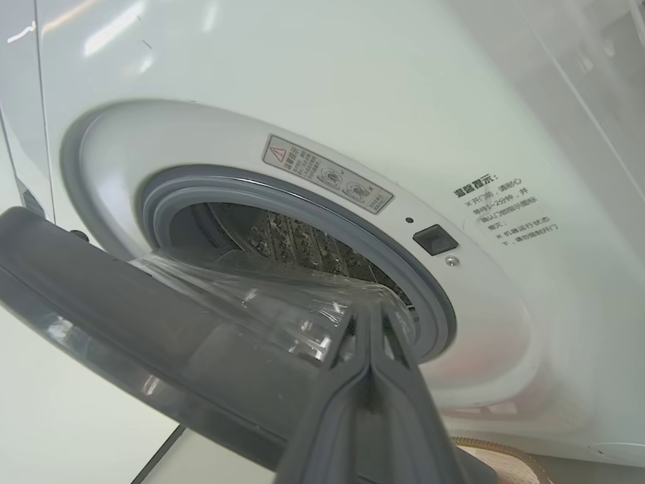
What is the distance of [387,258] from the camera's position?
9.67 inches

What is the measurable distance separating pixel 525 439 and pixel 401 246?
0.376 m

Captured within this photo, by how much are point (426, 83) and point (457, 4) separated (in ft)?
0.082

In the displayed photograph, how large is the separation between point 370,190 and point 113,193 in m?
0.238

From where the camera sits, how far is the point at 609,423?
29.7cm

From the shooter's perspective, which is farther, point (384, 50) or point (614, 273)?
point (614, 273)

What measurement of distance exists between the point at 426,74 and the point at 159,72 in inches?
4.63

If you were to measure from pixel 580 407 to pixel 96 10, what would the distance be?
1.354ft

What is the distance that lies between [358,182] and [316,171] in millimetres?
25

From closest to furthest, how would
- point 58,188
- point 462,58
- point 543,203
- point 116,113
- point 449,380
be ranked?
point 462,58 < point 543,203 < point 116,113 < point 58,188 < point 449,380

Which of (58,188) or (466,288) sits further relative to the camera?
(58,188)

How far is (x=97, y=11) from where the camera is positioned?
0.157 meters

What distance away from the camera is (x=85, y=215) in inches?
14.17

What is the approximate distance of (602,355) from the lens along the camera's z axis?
0.211 metres

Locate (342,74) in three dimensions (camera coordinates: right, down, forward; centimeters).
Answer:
(0.7, -5.9, 13.1)

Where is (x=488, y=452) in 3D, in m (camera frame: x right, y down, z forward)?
(0.209, 0.268, 0.445)

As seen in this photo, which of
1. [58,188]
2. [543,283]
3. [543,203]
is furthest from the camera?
[58,188]

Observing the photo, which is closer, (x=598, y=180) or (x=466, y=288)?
(x=598, y=180)

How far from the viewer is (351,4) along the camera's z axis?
0.363 feet

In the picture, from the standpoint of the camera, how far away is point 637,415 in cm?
26.5

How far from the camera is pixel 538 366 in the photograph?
26.5 cm

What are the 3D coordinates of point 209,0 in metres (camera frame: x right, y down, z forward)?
(-0.038, -0.082, 0.129)

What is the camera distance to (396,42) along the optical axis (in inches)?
4.51
